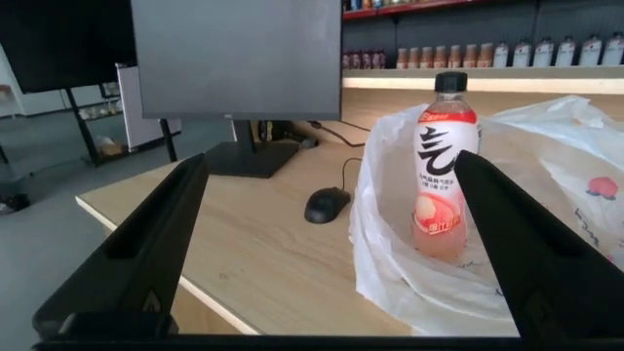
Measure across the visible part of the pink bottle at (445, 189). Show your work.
Physical size ≈ 21.3 cm
Edge pixels: (445, 260), (447, 72)
Size in pixels = √((447 - 445)² + (260 - 72)²) = 188 px
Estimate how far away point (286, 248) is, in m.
0.439
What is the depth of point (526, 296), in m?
0.081
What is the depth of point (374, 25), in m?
2.036
